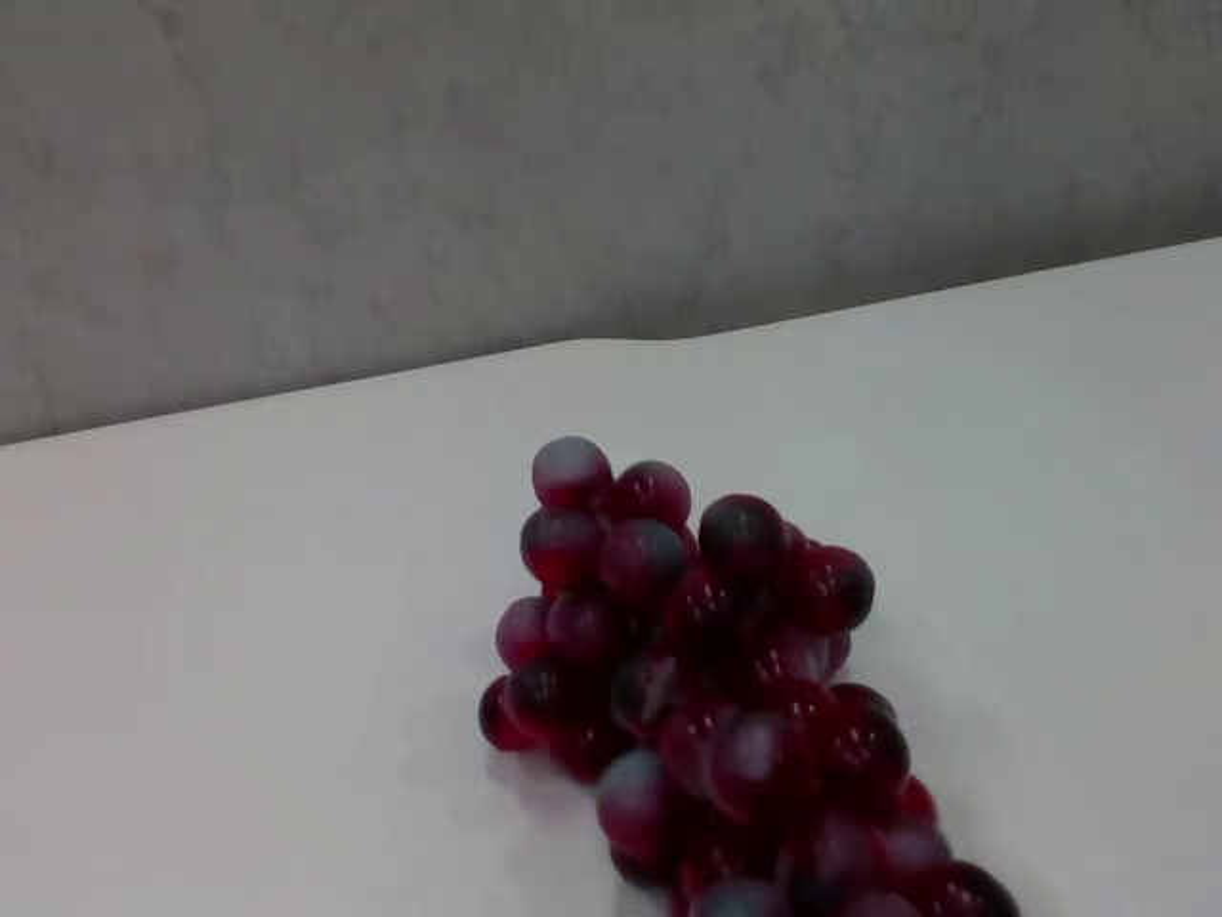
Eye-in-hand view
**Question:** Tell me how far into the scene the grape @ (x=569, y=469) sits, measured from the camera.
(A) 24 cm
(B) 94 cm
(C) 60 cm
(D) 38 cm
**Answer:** A

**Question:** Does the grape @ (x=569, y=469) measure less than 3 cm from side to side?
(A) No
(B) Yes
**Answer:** B

